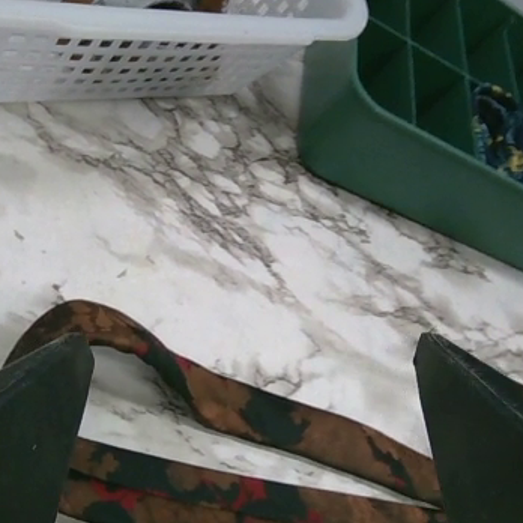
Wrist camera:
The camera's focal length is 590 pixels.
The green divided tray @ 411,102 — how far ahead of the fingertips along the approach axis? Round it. 0.28 m.
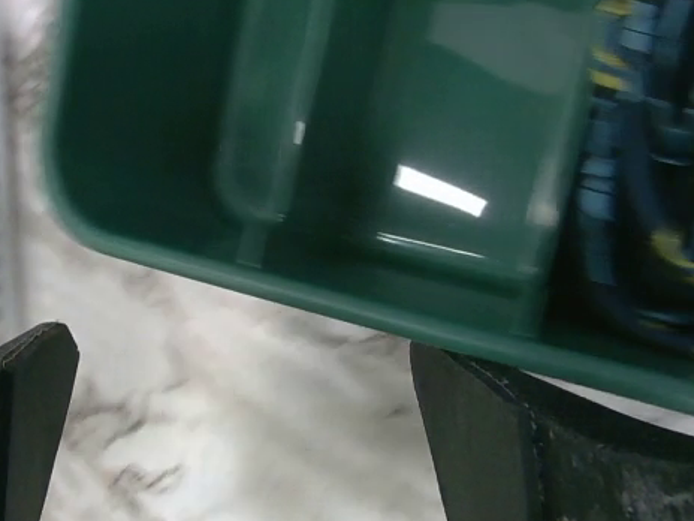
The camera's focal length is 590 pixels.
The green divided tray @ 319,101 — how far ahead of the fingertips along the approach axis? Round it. 0.07 m.
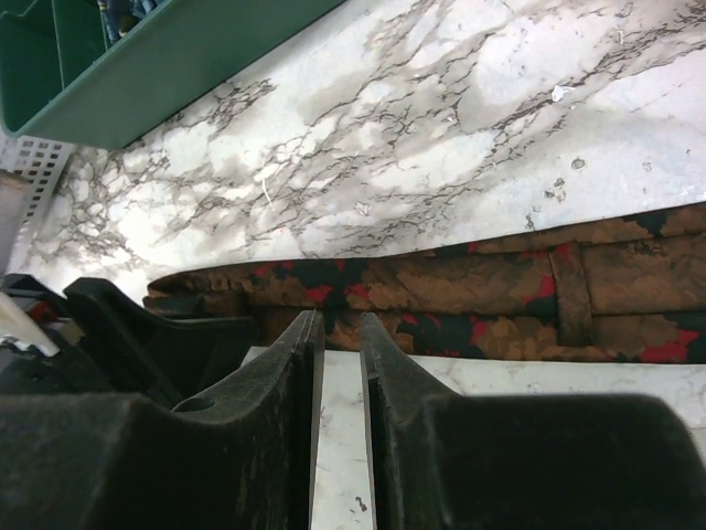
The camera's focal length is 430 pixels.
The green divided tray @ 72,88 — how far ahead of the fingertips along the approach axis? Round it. 0.20 m.
